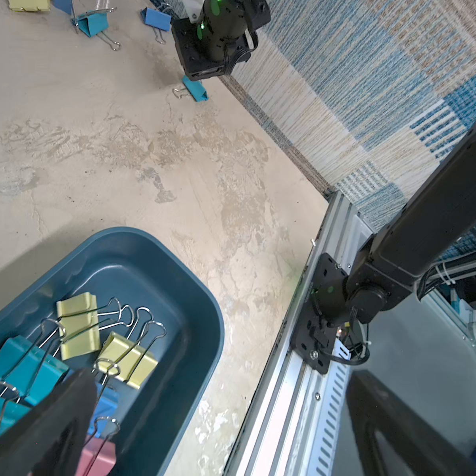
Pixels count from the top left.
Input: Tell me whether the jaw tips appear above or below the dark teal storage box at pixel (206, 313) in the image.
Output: Below.
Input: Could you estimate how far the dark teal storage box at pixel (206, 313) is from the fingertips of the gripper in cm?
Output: 19.9 cm.
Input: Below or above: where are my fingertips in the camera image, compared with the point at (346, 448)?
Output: Above.
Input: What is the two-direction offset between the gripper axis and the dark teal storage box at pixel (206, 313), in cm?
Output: 2.0 cm to the left, 11.8 cm down.
